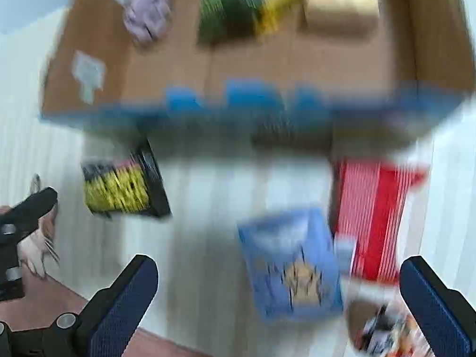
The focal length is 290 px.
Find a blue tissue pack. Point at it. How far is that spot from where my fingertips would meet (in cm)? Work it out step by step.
Where the fingertips would meet: at (280, 255), depth ≈ 12.9 cm
Blue tissue pack: at (294, 272), depth ≈ 21.7 cm
Forward = object depth − fingertip depth = 21.7 − 12.9 = 8.8 cm
Right of the fingertips ≈ 1.2 cm
Down from the fingertips ≈ 3.9 cm
Distance = √(forward² + right² + down²) = √(8.8² + 1.2² + 3.9²) = 9.7 cm
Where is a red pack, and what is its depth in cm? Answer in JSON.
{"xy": [373, 189], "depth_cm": 21.3}
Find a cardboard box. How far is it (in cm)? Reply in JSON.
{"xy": [412, 69], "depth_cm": 22.0}
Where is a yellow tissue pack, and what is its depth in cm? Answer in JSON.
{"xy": [341, 1], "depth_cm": 20.2}
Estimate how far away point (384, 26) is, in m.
0.23
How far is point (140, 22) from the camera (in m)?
0.25
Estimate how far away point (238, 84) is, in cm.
25.4
